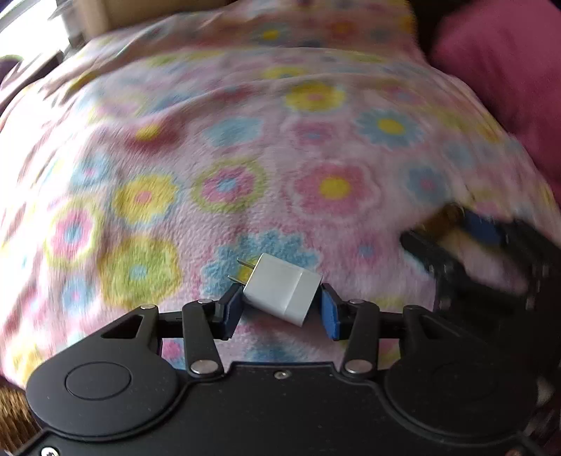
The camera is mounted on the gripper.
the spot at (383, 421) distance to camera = 4.1cm
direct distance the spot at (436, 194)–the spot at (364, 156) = 6.7cm
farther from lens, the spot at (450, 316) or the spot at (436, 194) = The spot at (436, 194)
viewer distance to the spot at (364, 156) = 19.8cm
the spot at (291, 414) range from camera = 4.6cm
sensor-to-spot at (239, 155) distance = 20.0cm
